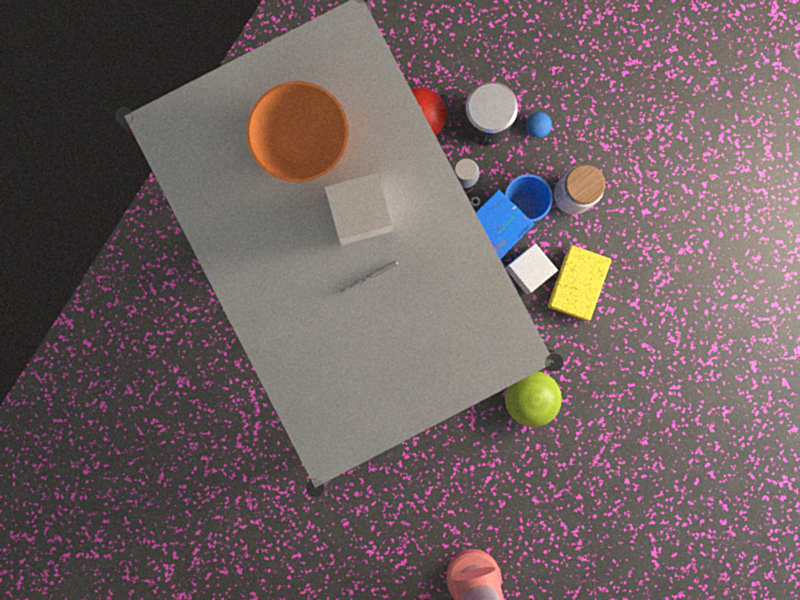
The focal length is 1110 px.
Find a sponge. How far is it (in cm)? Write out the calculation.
Pixel: (579, 283)
Edges: (568, 314), (589, 252)
Size in pixels = √((589 - 568)² + (314 - 252)²) = 65 px
Real size ≈ 9.7 cm
Distance from the camera = focal length × real size / size in pixels = 1110 × 9.7 / 65 = 165.6 cm
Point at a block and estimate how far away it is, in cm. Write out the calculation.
Pixel: (531, 269)
Edges: (520, 255), (542, 282)
Size in pixels = √((542 - 520)² + (282 - 255)²) = 35 px
Real size ≈ 5.1 cm
Distance from the camera = focal length × real size / size in pixels = 1110 × 5.1 / 35 = 161.7 cm
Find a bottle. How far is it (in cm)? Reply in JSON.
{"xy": [466, 173], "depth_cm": 159.3}
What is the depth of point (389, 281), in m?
1.079
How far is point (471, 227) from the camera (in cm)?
108.1
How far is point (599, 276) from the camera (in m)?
1.647
